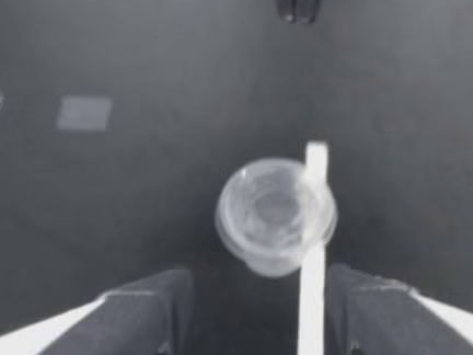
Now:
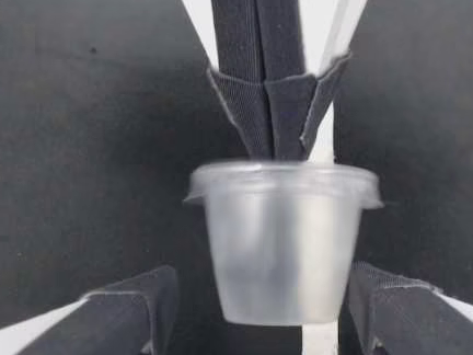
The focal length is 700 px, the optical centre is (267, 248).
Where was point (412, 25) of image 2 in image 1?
[377, 113]
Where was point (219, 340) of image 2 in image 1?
[248, 285]
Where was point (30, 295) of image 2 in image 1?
[133, 253]
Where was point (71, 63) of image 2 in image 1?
[163, 121]
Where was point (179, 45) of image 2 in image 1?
[231, 115]
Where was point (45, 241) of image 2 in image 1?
[143, 223]
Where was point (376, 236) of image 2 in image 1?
[347, 232]
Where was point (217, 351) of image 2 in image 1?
[247, 291]
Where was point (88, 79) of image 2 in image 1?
[173, 131]
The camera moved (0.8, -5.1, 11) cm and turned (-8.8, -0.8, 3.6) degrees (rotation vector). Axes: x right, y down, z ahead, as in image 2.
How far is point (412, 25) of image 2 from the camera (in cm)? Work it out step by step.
Match in image 1: (377, 113)
Lens distortion: small
Corrected for the turn = (377, 113) rotated by (8.8, 0.8, -3.6) degrees = (380, -11)
Shift in y = -11 − 25 = -36 px
Pixels from centre = -11 − 248 = -259 px
Depth = (focal length × move down − pixels from centre × move ahead) / shift = (700 × (-5.1) − (-259) × 11) / (-36) = (-3570 − (-2849)) / (-36) = -721 / (-36) = 20.0 cm
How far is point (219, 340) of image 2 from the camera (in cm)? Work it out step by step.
Match in image 1: (248, 285)
Lens distortion: small
Corrected for the turn = (248, 285) rotated by (8.8, 0.8, -3.6) degrees = (257, 178)
Shift in y = 178 − 340 = -162 px
Pixels from centre = 178 − 248 = -70 px
Depth = (focal length × move down − pixels from centre × move ahead) / shift = (700 × (-5.1) − (-70) × 11) / (-162) = (-3570 − (-770)) / (-162) = -2800 / (-162) = 17.3 cm
